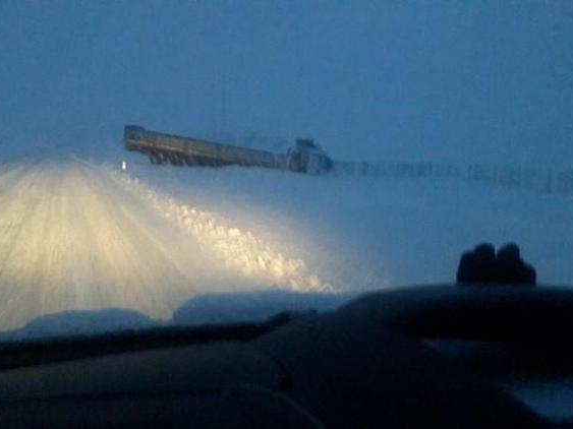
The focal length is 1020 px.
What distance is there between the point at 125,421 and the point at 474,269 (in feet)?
7.66

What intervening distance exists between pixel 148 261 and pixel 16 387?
30.7 feet

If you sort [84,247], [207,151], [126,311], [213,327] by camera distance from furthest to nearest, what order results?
[207,151], [84,247], [126,311], [213,327]

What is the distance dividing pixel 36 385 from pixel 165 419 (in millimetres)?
773

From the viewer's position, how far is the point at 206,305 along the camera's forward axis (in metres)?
5.77

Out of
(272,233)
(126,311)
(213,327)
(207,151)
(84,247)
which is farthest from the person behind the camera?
(207,151)

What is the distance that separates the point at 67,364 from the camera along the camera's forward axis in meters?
3.95

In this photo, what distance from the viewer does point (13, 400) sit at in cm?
326

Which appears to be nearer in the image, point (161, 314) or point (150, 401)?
point (150, 401)

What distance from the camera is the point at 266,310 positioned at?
18.6 feet

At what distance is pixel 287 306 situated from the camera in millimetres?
5766

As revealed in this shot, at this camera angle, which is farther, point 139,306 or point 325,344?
point 139,306

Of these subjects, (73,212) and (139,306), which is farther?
(73,212)

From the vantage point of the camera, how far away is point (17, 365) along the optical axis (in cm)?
425

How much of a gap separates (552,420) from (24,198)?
69.3ft

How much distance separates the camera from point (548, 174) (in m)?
28.7

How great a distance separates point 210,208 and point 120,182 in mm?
9594

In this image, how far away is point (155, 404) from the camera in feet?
9.91

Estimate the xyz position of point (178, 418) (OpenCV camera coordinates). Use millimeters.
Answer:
(-307, 581, 2898)

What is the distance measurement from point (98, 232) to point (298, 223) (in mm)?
4511

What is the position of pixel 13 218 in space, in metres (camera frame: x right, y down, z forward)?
(-4.86, 0.06, 18.11)

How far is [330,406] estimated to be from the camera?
2.84m

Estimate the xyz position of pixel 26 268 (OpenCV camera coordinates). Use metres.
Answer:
(-3.02, 0.63, 11.85)
